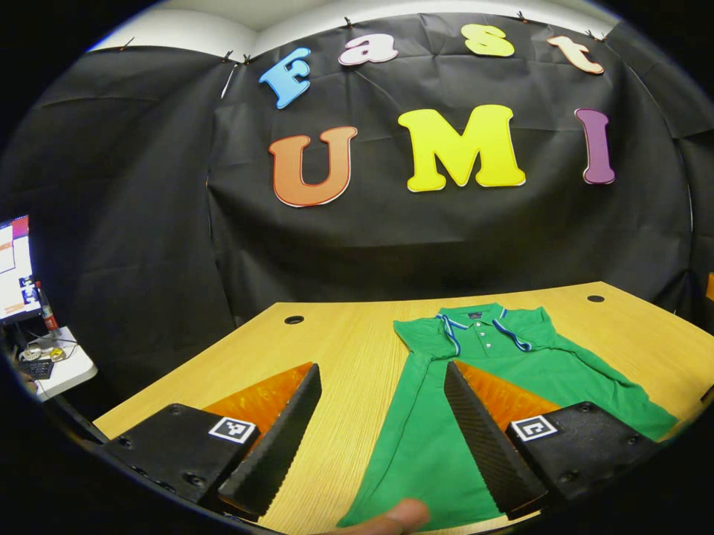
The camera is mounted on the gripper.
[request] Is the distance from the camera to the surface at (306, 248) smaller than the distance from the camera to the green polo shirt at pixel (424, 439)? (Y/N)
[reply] N
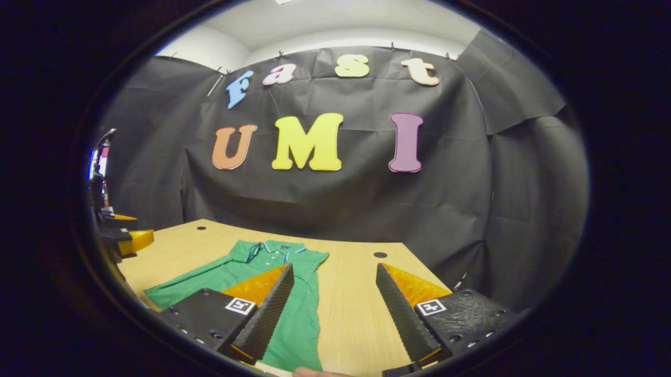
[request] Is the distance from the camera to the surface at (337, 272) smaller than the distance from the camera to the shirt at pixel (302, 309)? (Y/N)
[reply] N
